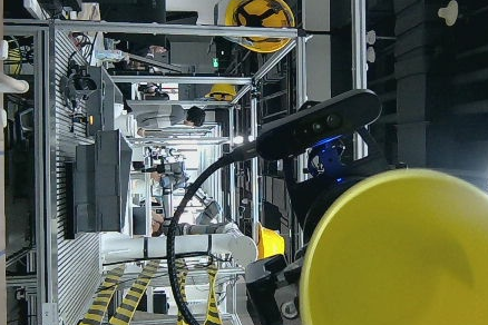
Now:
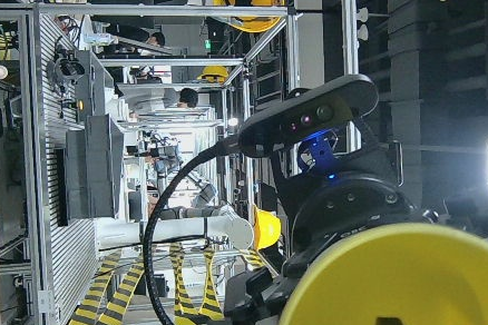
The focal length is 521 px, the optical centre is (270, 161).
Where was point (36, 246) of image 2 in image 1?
[42, 258]
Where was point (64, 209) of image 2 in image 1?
[71, 222]
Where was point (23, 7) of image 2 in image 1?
[40, 23]
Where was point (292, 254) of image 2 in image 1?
moved
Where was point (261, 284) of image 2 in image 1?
moved
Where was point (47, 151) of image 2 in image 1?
[57, 165]
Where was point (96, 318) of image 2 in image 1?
out of view
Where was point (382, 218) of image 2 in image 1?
moved
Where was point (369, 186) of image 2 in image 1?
moved
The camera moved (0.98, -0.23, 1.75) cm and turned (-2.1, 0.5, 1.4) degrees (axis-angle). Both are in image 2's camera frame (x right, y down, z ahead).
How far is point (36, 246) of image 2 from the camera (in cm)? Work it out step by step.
In image 1: (42, 258)
Lens distortion: small
With the camera's turn undone = (42, 258) rotated by (2.1, -0.5, -1.4) degrees = (40, 244)
Parallax in x = 40 - 36 = 4 px, too small to triangulate
Depth ≈ 175.1 cm
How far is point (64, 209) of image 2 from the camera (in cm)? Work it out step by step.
In image 1: (71, 222)
Lens distortion: small
With the camera's turn undone = (71, 222) rotated by (2.1, -0.5, -1.4) degrees = (68, 208)
Parallax in x = 68 - 64 = 4 px, too small to triangulate
Depth ≈ 202.4 cm
